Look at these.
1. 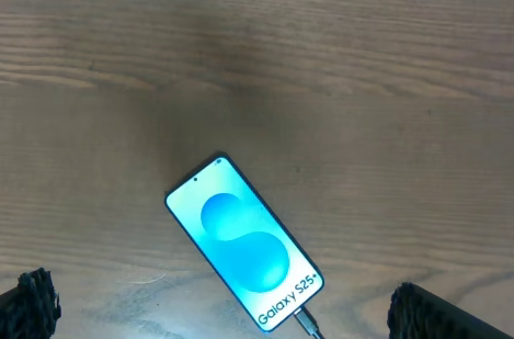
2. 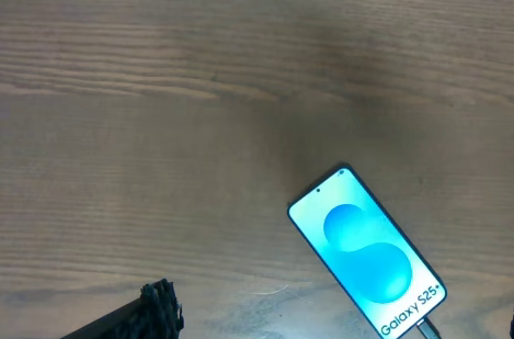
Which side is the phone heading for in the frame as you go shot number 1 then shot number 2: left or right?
right
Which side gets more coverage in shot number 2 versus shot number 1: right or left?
left
